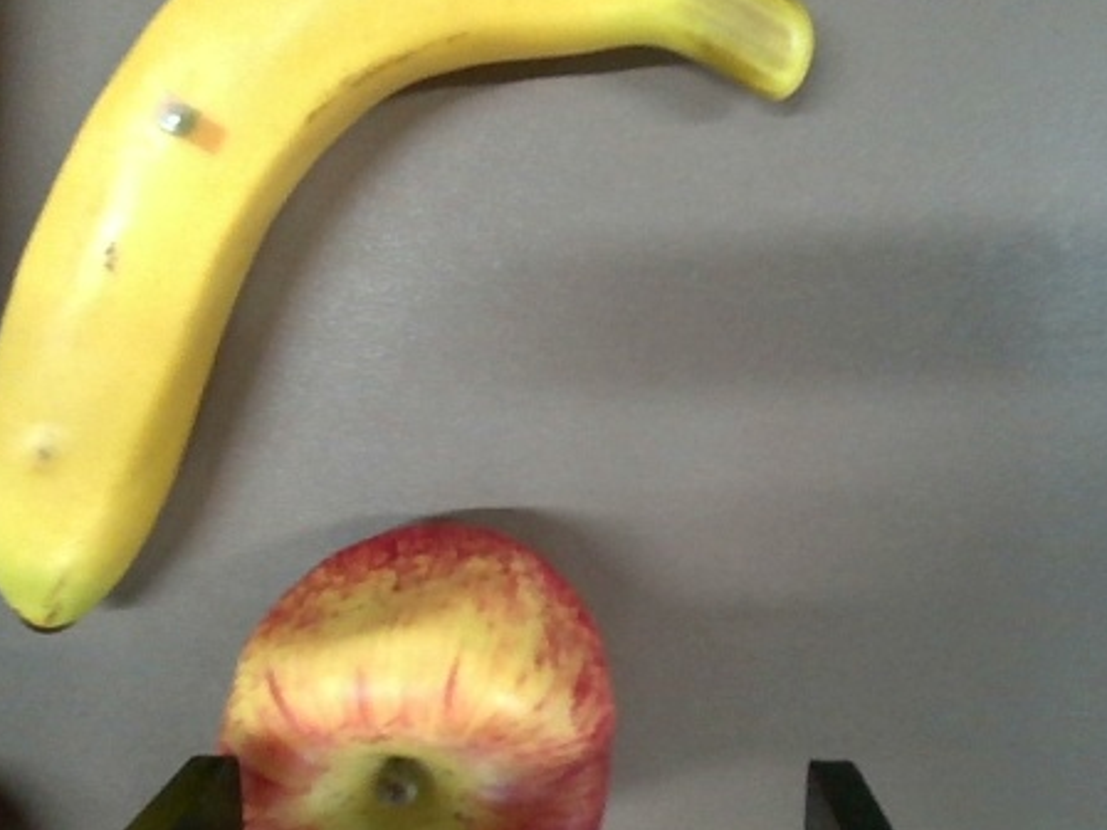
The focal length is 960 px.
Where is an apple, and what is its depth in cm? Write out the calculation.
Position in the image: (418, 712)
Edge pixels: (244, 776), (614, 715)
Size in the image = √((614 − 244)² + (776 − 715)²) = 375 px
Actual size ≈ 6.0 cm
Depth = focal length × actual size ÷ size in the image = 960 × 6.0 ÷ 375 = 15.4 cm
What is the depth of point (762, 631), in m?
0.208
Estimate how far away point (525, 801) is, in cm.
15.0
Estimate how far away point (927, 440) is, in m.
0.201
